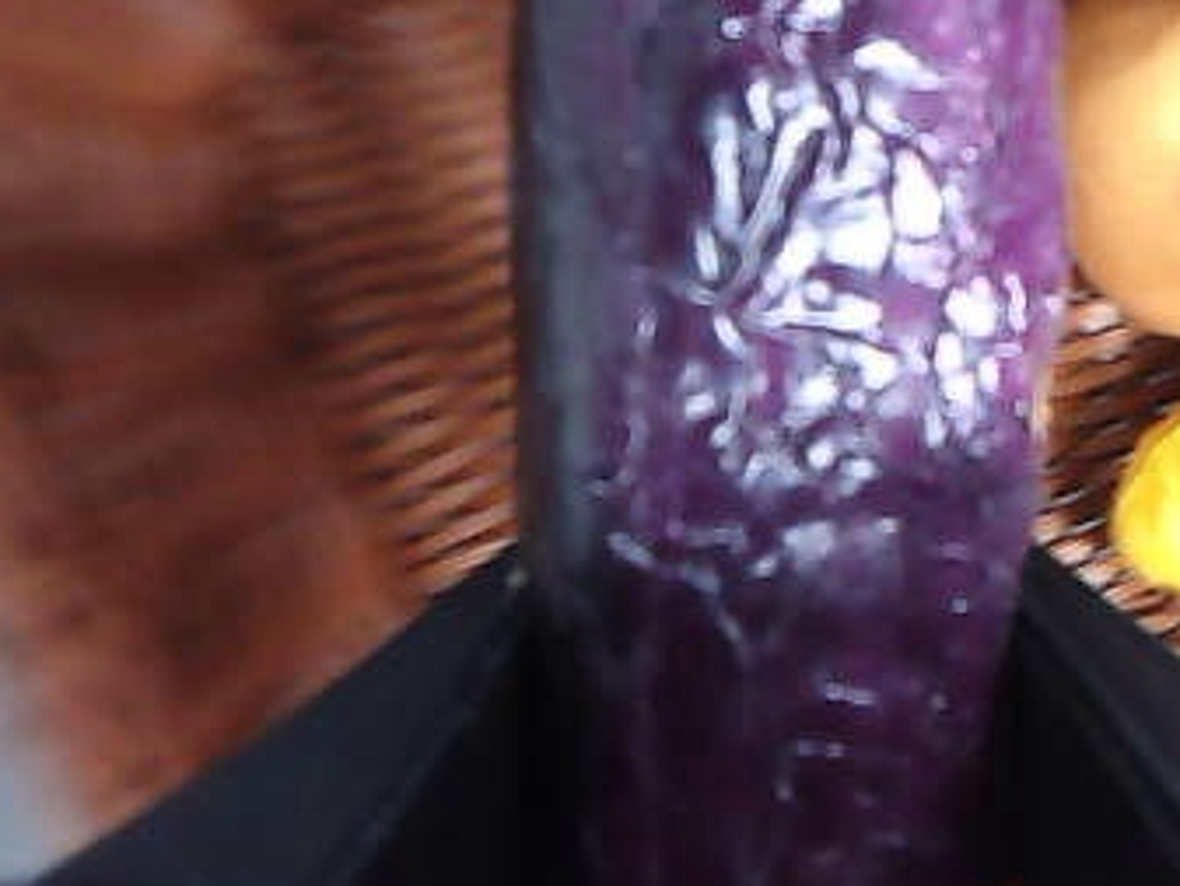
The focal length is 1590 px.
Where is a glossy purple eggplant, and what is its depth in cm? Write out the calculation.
Location: (793, 260)
Opposite edges: (523, 357), (1048, 357)
Span in pixels = 1048 - 523 = 525 px
Real span ≈ 3.4 cm
Distance from the camera = focal length × real span / span in pixels = 1590 × 3.4 / 525 = 10.3 cm
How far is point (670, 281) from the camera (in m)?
0.097
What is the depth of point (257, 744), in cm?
9.4
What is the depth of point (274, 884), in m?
0.079
